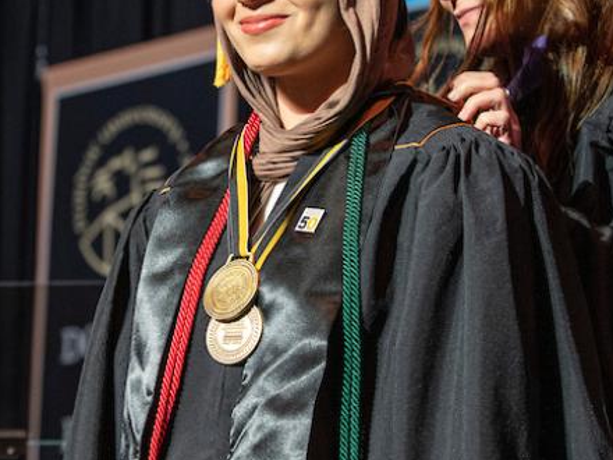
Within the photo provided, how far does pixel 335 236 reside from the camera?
2322mm

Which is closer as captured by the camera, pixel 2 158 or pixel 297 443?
pixel 297 443

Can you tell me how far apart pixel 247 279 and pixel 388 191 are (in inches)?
7.4

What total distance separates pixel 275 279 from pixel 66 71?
552 cm

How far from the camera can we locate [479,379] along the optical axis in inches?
84.9

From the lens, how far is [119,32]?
7618 millimetres

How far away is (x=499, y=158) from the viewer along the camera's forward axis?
2.32 meters

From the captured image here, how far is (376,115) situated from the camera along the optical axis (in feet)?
8.00

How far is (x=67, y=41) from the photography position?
780cm

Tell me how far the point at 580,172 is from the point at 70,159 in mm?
5034

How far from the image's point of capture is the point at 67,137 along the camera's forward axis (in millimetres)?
7664

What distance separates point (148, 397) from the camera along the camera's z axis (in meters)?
2.37

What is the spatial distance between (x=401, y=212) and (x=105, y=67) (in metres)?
5.34

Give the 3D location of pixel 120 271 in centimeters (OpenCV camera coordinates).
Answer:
(-24, 5, 259)

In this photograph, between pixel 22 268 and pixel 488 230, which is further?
pixel 22 268

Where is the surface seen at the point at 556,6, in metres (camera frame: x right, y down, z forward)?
(0.35, -0.31, 2.83)

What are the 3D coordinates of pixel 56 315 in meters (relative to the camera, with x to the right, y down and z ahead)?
(-0.53, 0.18, 4.33)

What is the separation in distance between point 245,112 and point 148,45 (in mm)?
898

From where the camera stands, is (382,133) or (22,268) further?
(22,268)

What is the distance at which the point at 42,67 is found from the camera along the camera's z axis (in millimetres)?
7843

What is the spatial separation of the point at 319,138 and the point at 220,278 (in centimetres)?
21
